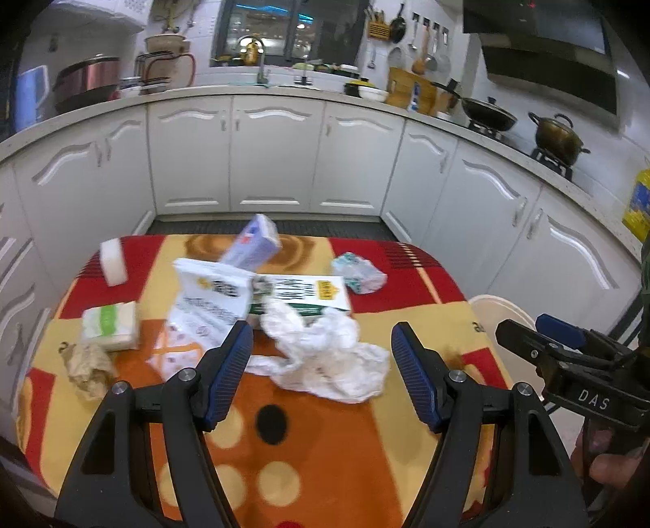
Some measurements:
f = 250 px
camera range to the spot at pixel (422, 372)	0.078 meters
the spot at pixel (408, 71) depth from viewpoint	1.187 meters
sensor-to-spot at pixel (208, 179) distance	1.167 meters
